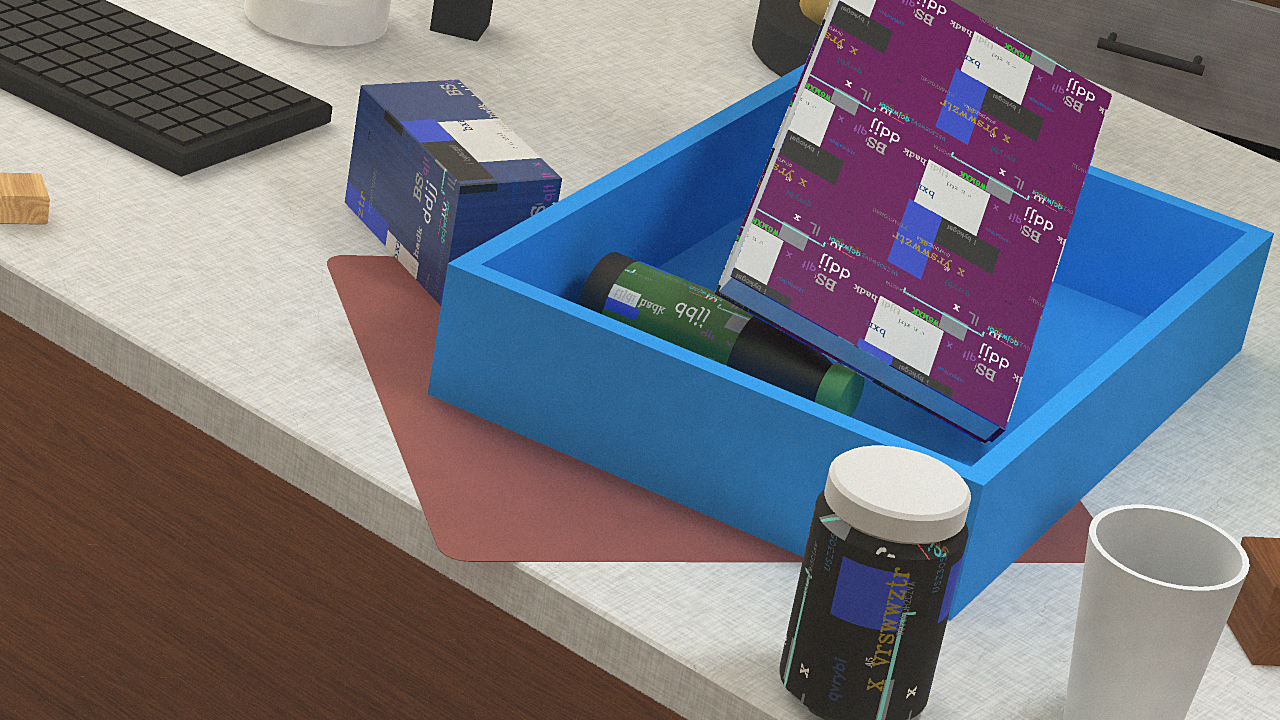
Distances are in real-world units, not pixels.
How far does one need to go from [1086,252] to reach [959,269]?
206mm

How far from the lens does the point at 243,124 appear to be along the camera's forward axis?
1916 millimetres

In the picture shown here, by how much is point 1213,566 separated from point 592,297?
0.40 m

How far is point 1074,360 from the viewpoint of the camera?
6.062 feet

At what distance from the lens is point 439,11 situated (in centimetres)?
211.9

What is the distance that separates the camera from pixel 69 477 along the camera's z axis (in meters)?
3.06

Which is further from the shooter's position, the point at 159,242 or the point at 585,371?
the point at 159,242

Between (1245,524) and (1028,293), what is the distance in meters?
0.17

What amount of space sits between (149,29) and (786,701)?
722mm

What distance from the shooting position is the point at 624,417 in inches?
64.45

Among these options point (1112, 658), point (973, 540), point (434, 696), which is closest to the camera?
point (1112, 658)

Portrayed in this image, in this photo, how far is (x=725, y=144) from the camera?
1885 mm

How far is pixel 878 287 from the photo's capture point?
67.19 inches

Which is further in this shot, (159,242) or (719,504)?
(159,242)

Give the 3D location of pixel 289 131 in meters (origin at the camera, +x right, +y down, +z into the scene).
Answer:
(-0.205, -0.134, 1.939)

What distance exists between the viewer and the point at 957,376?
1.70m

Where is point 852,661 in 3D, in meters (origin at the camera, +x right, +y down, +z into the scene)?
(0.094, 0.133, 1.463)
